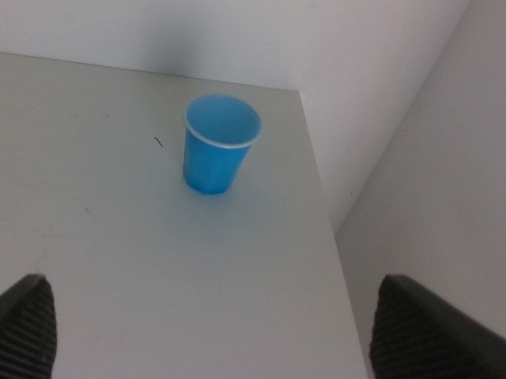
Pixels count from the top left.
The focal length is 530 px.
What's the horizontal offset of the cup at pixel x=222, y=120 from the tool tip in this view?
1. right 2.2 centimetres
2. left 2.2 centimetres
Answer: 1
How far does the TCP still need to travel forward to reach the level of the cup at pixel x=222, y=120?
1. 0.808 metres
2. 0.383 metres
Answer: 2
